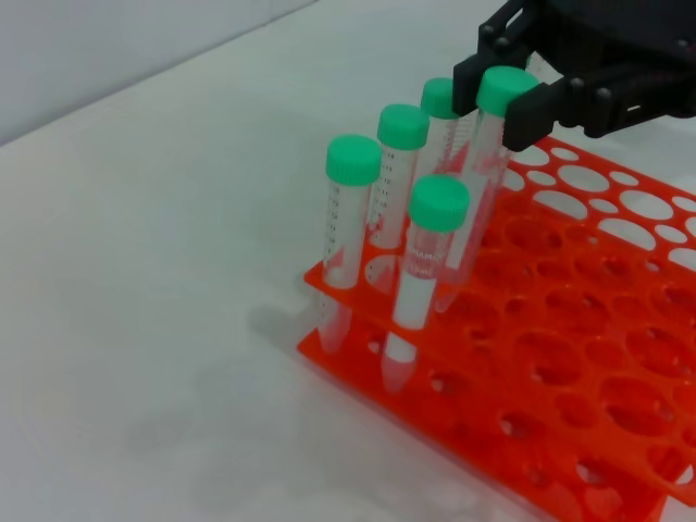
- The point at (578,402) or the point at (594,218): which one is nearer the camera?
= point at (578,402)
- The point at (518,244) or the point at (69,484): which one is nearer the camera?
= point at (69,484)
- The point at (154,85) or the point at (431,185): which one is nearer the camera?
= point at (431,185)
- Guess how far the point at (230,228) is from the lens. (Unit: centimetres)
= 38.3
